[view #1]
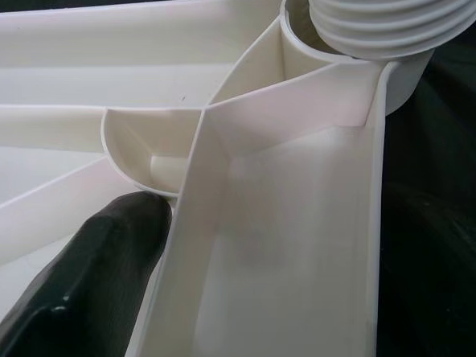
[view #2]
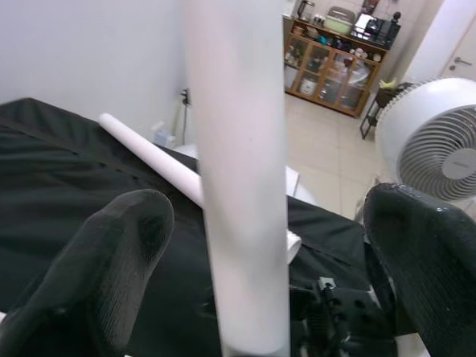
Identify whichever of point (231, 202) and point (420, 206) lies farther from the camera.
point (231, 202)
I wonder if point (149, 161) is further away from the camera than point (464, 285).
Yes.
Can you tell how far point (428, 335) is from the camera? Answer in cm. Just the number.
7.0
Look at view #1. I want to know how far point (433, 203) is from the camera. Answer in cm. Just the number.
7.1
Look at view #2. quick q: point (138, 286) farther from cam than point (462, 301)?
Yes.
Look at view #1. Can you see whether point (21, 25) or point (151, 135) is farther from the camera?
point (21, 25)
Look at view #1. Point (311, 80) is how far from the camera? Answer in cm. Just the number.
9.0
